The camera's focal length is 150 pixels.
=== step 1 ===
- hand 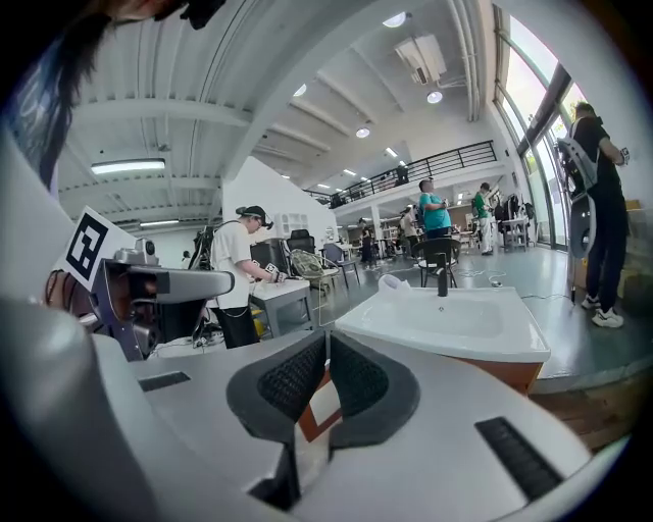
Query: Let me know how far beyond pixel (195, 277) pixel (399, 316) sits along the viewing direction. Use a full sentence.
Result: Compared with pixel (195, 277), pixel (399, 316) is farther from the lens by 1.3 feet.
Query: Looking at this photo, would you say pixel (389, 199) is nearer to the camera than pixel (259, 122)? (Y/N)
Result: N
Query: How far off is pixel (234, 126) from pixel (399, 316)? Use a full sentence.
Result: The segment joining pixel (399, 316) and pixel (234, 126) has a length of 9.2 feet.
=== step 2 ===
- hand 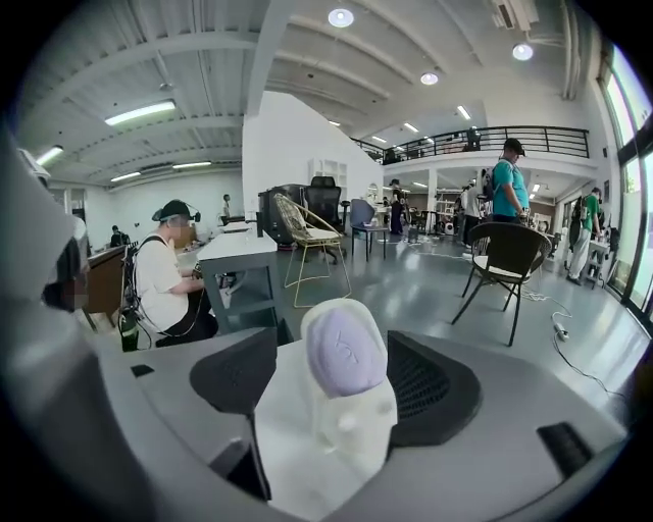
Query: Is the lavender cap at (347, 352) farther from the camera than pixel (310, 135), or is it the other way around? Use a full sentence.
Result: Comparing pixel (310, 135) and the lavender cap at (347, 352), the more distant object is pixel (310, 135).
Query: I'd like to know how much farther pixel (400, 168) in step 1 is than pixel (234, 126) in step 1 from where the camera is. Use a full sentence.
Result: The offset in depth of pixel (400, 168) in step 1 relative to pixel (234, 126) in step 1 is 13.0 feet.
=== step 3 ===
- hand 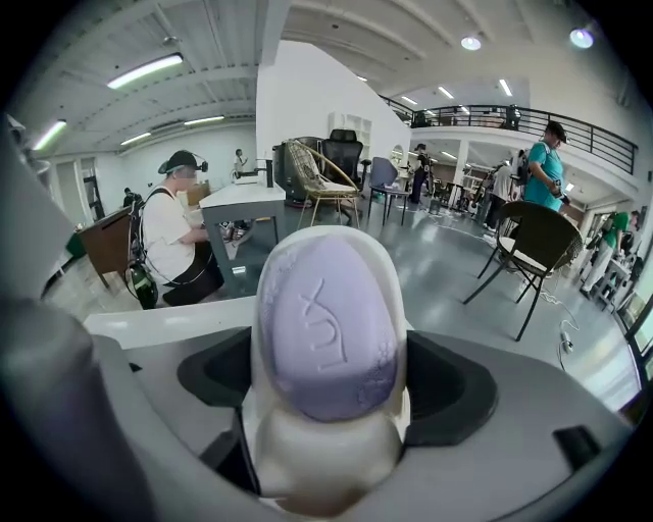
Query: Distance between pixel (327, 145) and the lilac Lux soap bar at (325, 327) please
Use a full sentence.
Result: The distance of pixel (327, 145) from the lilac Lux soap bar at (325, 327) is about 7.5 feet.
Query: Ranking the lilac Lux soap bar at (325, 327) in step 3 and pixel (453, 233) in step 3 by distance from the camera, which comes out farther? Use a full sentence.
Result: Measured from the camera, the farther of the lilac Lux soap bar at (325, 327) in step 3 and pixel (453, 233) in step 3 is pixel (453, 233) in step 3.
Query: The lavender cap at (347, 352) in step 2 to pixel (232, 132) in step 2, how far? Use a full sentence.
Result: The 3D distance between the lavender cap at (347, 352) in step 2 and pixel (232, 132) in step 2 comes to 15.3 feet.
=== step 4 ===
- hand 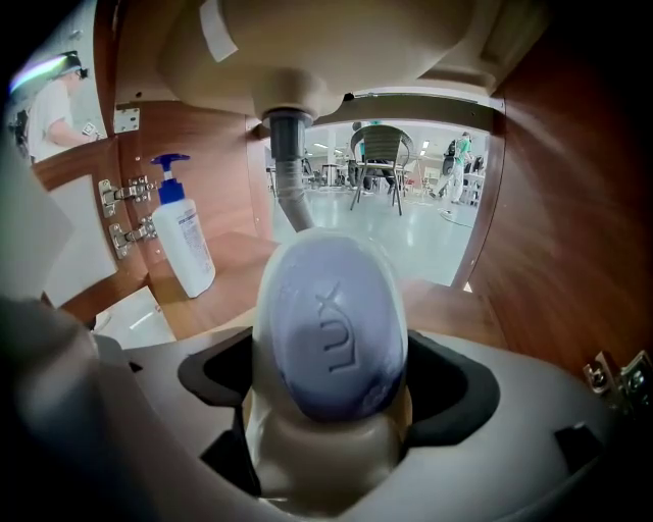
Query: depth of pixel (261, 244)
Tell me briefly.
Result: Pixel (261, 244) lies at roughly 1.0 feet from the camera.
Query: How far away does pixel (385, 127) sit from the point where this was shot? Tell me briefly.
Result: The distance between the lens and pixel (385, 127) is 2.9 feet.
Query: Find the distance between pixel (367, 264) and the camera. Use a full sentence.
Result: Relative to the camera, pixel (367, 264) sits at a depth of 0.2 feet.
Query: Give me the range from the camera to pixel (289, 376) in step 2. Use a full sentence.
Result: From the lens, pixel (289, 376) in step 2 is about 0.5 feet away.
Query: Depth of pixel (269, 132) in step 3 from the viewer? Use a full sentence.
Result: The camera sees pixel (269, 132) in step 3 at a depth of 6.6 feet.
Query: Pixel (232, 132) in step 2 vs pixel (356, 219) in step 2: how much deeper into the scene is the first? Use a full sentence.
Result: The offset in depth of pixel (232, 132) in step 2 relative to pixel (356, 219) in step 2 is 2.1 feet.
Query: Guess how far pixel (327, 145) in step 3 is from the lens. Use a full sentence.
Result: The range from the camera to pixel (327, 145) in step 3 is 5.9 feet.
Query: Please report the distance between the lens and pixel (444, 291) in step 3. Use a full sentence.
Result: Seen from the camera, pixel (444, 291) in step 3 lies at a depth of 2.8 feet.
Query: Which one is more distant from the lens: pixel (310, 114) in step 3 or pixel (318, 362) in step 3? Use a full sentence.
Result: Between pixel (310, 114) in step 3 and pixel (318, 362) in step 3, the object deeper in the scene is pixel (310, 114) in step 3.
